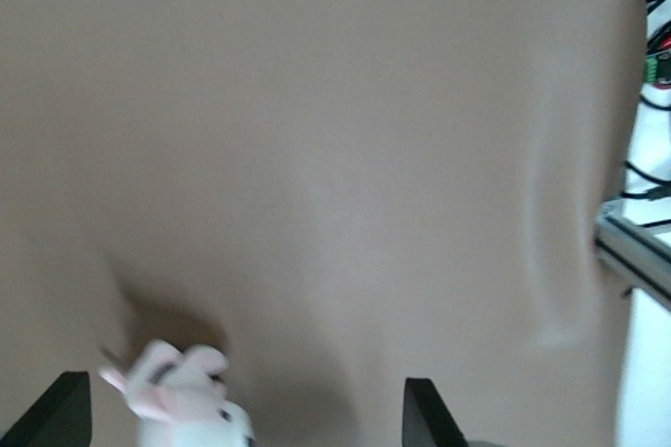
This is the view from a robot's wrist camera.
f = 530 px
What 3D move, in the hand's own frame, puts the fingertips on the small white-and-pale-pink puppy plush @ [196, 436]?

2.8 in left, then 7.3 in down, then 12.9 in forward.

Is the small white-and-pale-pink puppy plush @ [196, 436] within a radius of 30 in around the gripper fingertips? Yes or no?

Yes.

